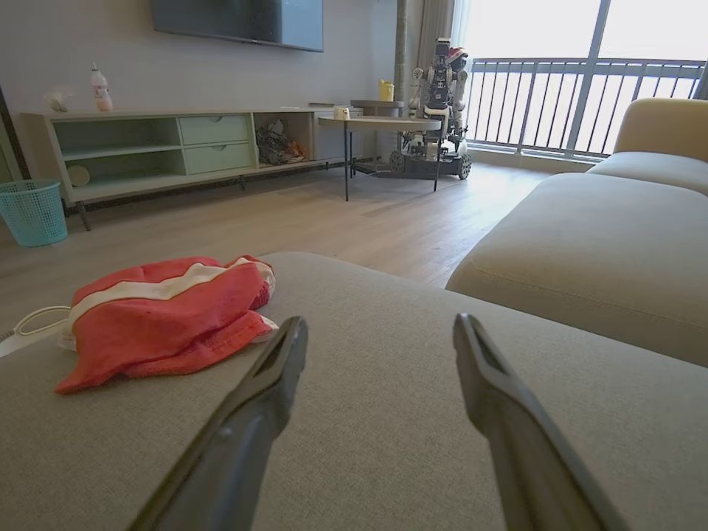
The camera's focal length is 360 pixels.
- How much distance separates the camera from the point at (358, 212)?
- The depth is 2.041 m.
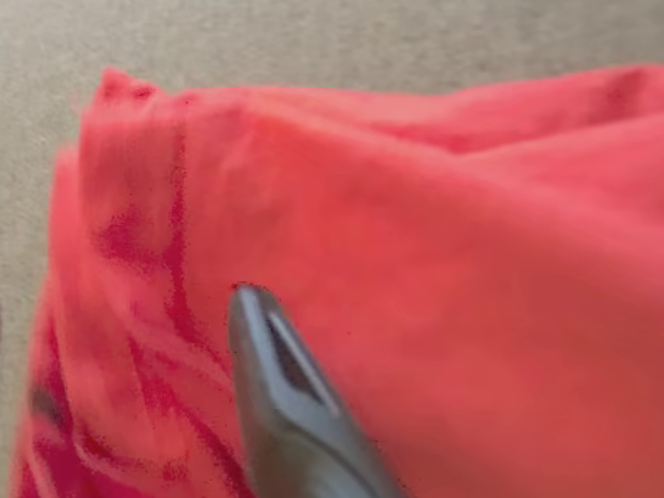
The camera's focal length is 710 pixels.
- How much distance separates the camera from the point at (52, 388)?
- The depth is 0.133 m.
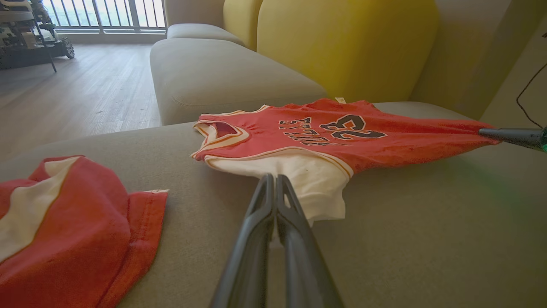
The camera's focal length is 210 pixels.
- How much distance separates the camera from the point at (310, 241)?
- The depth is 0.068 m.
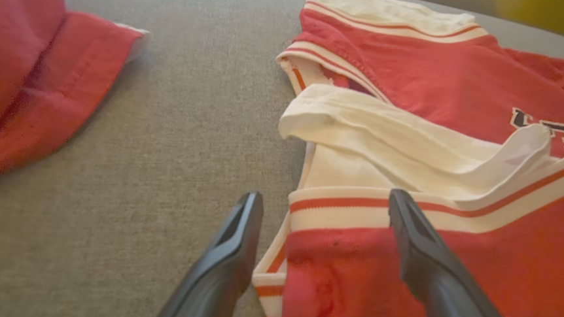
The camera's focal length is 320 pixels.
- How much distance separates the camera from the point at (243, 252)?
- The depth is 0.085 m.
